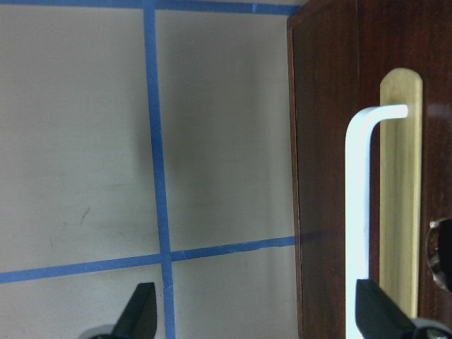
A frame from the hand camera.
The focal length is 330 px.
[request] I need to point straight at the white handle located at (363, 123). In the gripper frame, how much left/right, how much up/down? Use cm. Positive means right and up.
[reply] (+6.0, +8.1)
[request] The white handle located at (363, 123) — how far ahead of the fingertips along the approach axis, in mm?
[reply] 25
